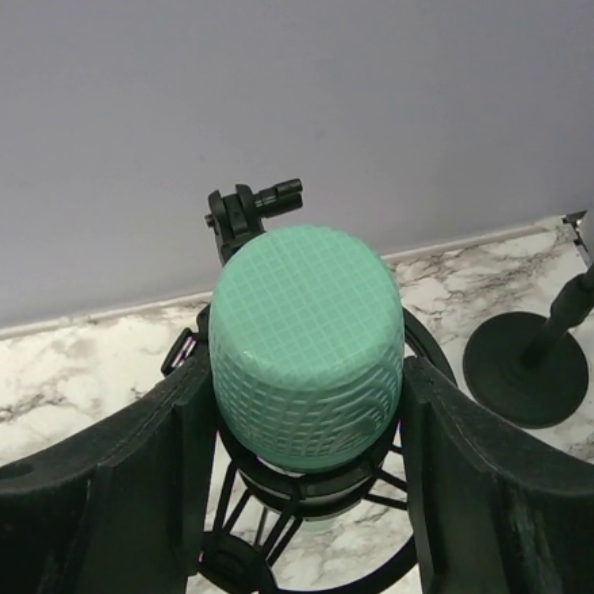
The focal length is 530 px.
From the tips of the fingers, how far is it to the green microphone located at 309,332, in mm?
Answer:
Approximately 56 millimeters.
